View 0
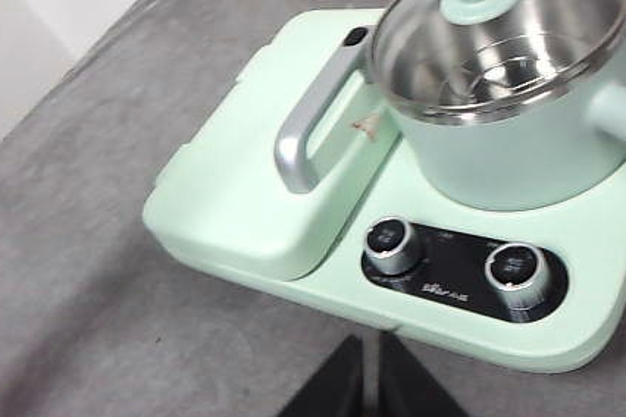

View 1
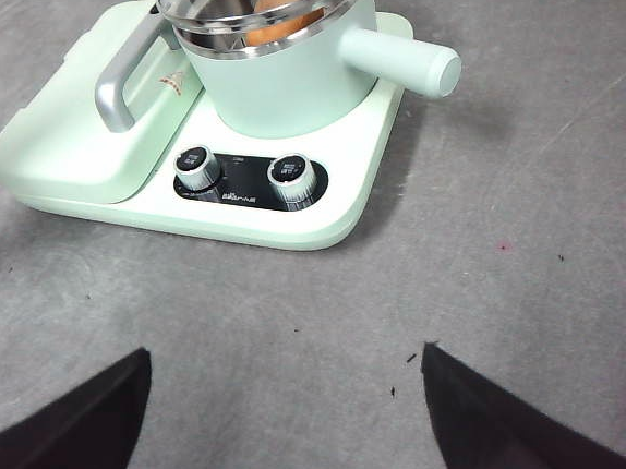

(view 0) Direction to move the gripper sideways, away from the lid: left.
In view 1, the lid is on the left.
